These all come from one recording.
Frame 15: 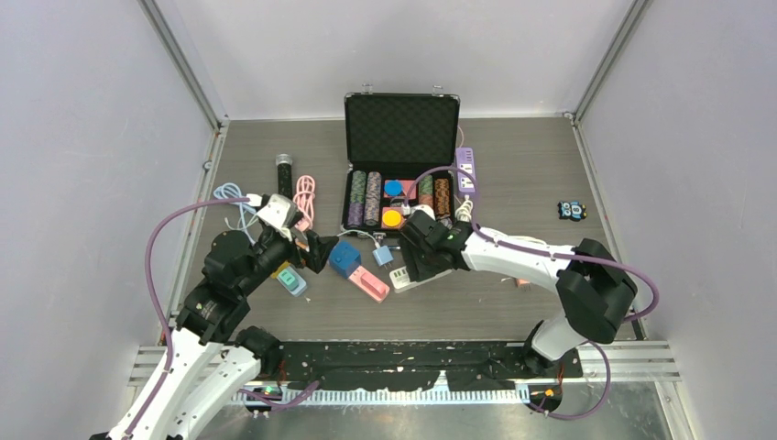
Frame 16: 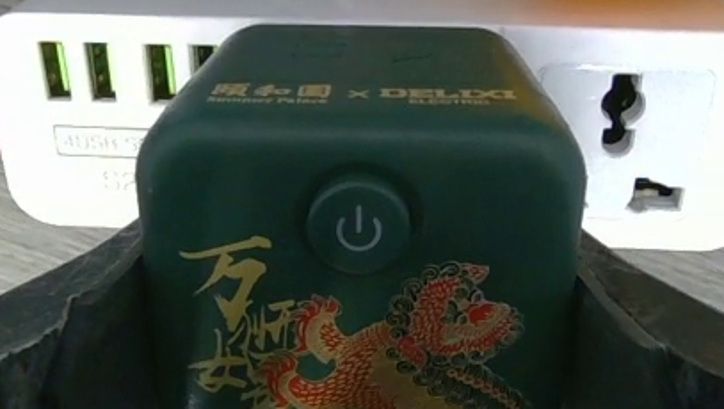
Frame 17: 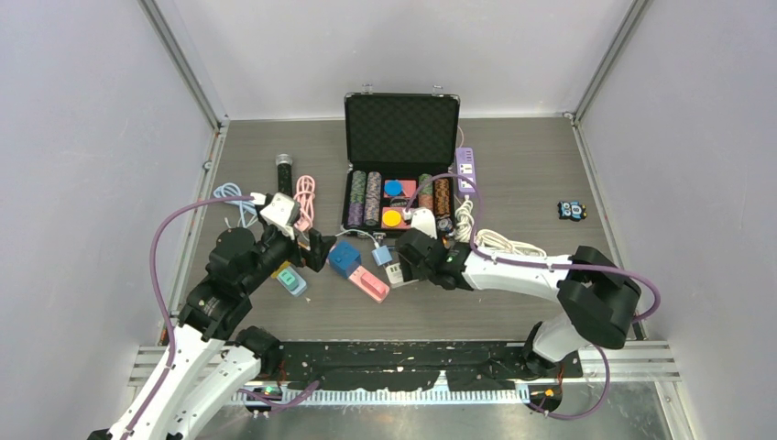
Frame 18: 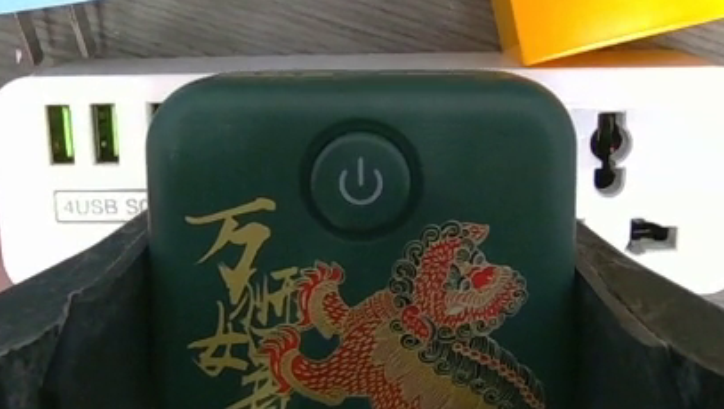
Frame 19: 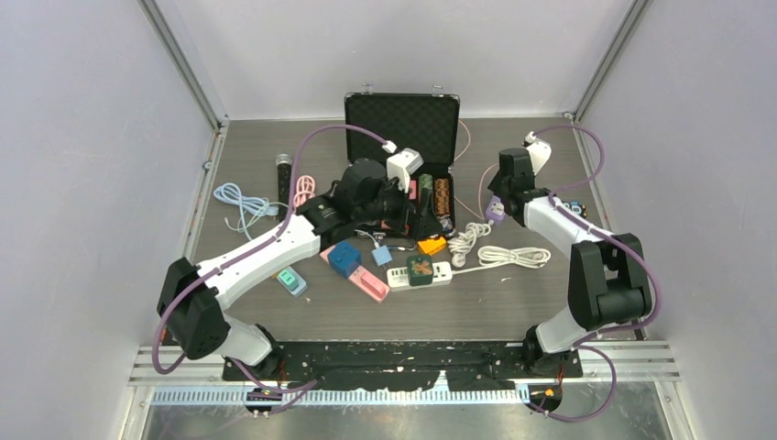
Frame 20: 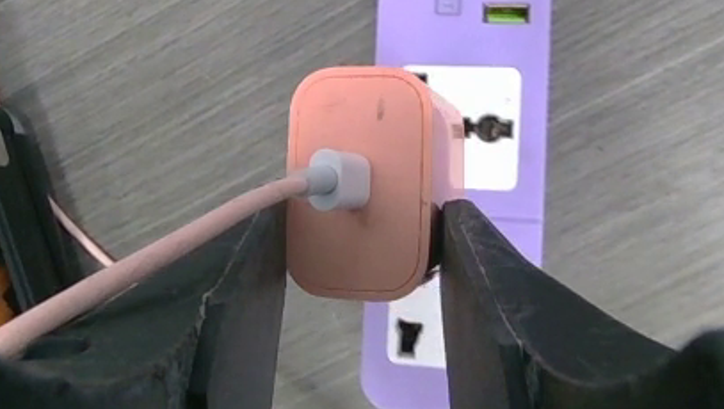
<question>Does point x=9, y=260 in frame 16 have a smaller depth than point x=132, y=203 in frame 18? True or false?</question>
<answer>False.</answer>
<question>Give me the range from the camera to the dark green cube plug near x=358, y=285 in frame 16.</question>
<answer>3.9 inches.</answer>
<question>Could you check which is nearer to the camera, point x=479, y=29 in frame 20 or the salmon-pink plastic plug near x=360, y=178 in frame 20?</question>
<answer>The salmon-pink plastic plug near x=360, y=178 in frame 20.</answer>
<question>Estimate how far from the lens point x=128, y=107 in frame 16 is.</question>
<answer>6.1 inches.</answer>
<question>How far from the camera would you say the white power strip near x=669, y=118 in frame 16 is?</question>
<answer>5.8 inches.</answer>
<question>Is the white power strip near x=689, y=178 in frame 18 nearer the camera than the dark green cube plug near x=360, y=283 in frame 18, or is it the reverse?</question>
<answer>The dark green cube plug.</answer>
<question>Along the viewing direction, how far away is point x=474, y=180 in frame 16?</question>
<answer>3.7 inches.</answer>
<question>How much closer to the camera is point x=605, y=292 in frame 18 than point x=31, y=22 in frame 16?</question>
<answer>2.0 inches.</answer>
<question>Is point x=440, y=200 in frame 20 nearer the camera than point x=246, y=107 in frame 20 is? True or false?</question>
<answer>True.</answer>
